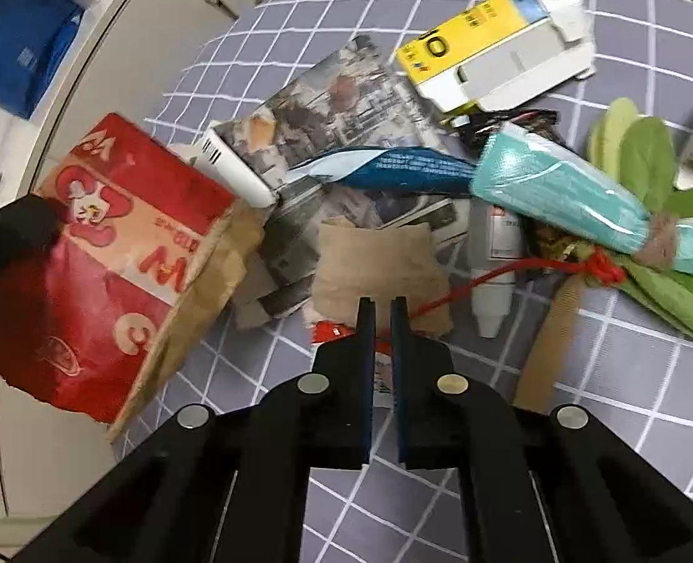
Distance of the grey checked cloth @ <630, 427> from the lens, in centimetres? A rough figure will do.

13 cm from the camera.

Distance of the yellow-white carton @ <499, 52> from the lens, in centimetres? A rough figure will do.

14 cm from the camera.

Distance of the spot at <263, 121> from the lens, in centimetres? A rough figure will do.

18 cm from the camera.

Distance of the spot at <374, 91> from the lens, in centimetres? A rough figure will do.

16 cm from the camera.

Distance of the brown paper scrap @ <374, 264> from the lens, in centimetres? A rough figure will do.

16 cm from the camera.

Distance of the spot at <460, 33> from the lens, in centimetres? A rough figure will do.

14 cm from the camera.

